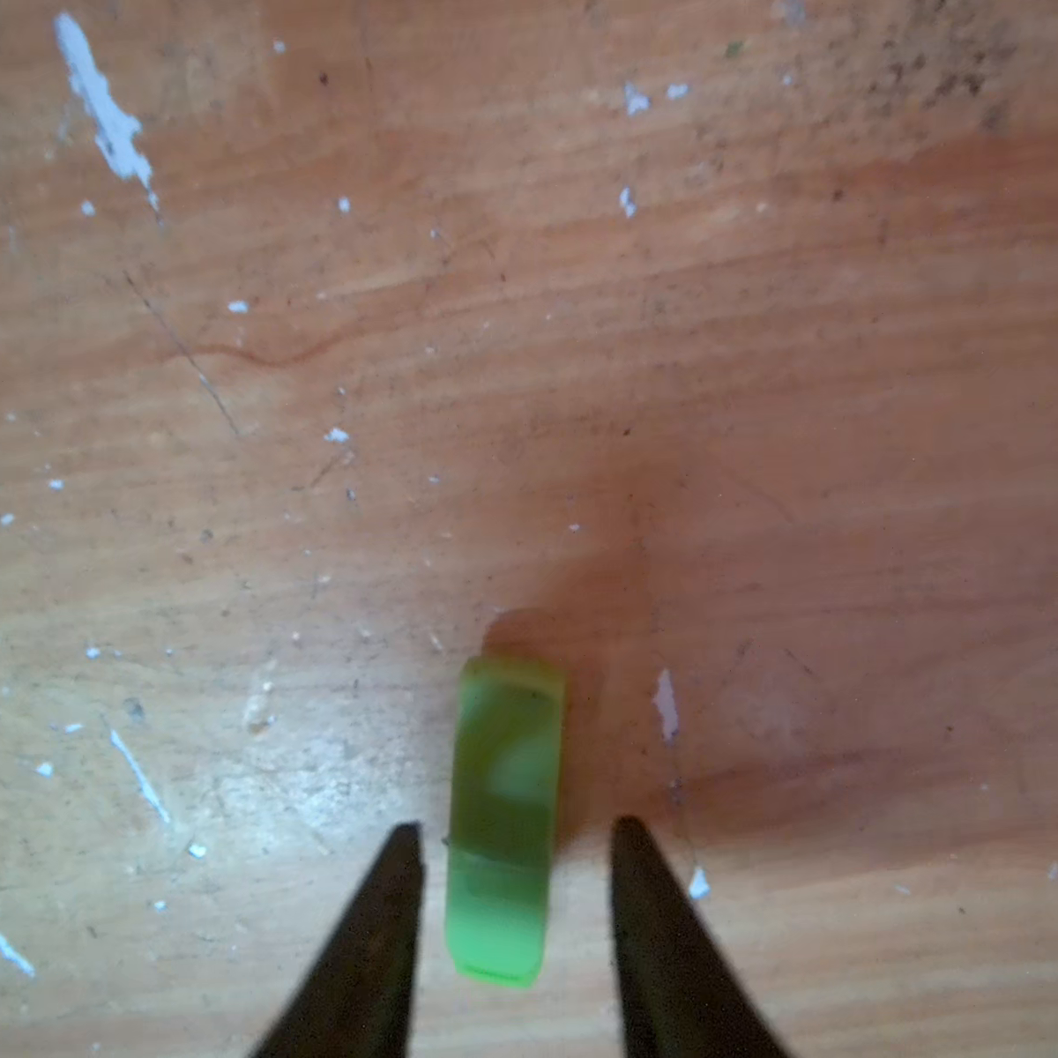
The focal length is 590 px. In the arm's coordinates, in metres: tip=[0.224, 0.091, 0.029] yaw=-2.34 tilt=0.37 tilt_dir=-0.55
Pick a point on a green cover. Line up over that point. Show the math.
Green cover: at (505, 780)
Spot straight below the gripper: (528, 822)
Offset right in the picture ≈ -0.004 m
Offset up in the picture ≈ 0.007 m
Picture right, in the arm's axes = (cos(yaw), sin(yaw)) = (cos(-2.34), sin(-2.34)) = (-0.696, -0.718)
Picture up, in the arm's axes = (-sin(yaw), cos(yaw)) = (0.718, -0.696)
Move = offset right · picture right + offset up · picture up = -0.004 · (-0.696, -0.718) + 0.007 · (0.718, -0.696) = (0.008, -0.002) m
New position = tip + move = (0.224, 0.091) + (0.008, -0.002) = (0.232, 0.089) m
Distance to move = √(0.008² + (-0.002)²) = 0.008 m
Lined up before the move (within 0.02 m)? 0.008 < 0.02, so yes
